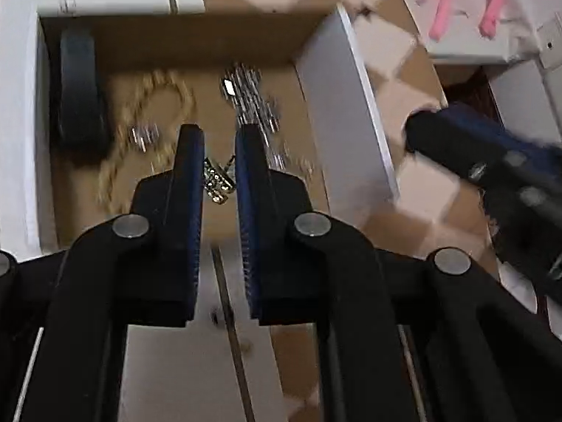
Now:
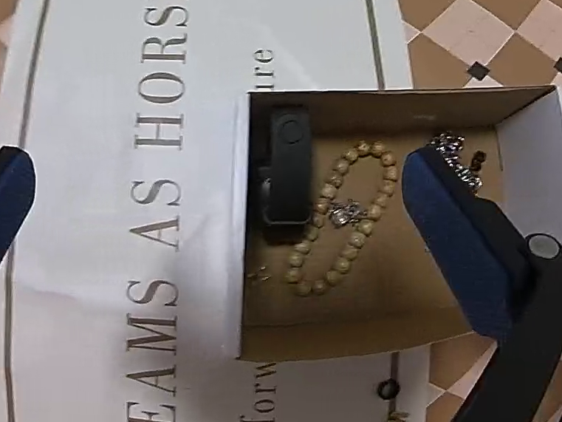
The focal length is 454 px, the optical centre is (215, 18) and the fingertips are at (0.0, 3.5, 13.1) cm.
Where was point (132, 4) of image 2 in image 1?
out of view
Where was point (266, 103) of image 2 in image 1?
[56, 25]
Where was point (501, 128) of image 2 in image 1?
[298, 62]
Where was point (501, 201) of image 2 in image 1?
[308, 132]
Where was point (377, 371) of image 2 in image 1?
[205, 294]
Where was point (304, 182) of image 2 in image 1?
[91, 93]
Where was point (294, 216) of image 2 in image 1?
[86, 130]
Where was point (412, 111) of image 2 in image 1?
[196, 37]
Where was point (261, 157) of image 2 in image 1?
[57, 81]
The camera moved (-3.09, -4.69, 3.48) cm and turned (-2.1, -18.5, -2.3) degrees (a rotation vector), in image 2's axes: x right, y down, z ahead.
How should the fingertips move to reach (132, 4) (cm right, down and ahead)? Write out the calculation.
Same point in image 1: out of view, so can't triangulate
Estimated depth ≈ 30.6 cm
Right of the camera = (x - centre x) × depth / focal length = (132 - 215) × 30.6 / 454 = -5.6 cm
Down from the camera = (y - centre y) × depth / focal length = (4 - 18) × 30.6 / 454 = -0.9 cm
Offset = (right, down, depth) - fingertips = (-5.6, -0.9, 30.6) - (0.0, 3.5, 13.1) = (-5.6, -4.4, 17.5) cm
Is that point where the fingertips would close? no
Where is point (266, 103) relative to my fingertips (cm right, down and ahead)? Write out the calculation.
Same point in image 1: (56, 25)
Lens distortion: small
Without the rotation = (56, 25) rotated by (2.1, 18.5, 2.3) degrees = (209, 5)
Parallax in y = 5 - 103 = -98 px
Pixels from centre = 5 - 18 = -13 px
Depth = (focal length × move down - pixels from centre × move ahead) / parallax = (454 × (-4.69) - (-13) × 3.48) / (-98) = (-2129.26 - (-45.24)) / (-98) = -2084.02 / (-98) = 21.3 cm
Right of the camera = (x - centre x) × depth / focal length = (266 - 215) × 21.3 / 454 = 2.4 cm
Down from the camera = (y - centre y) × depth / focal length = (103 - 18) × 21.3 / 454 = 4.0 cm
Offset = (right, down, depth) - fingertips = (2.4, 4.0, 21.3) - (0.0, 3.5, 13.1) = (2.4, 0.5, 8.2) cm
Is that point where the fingertips would close? no
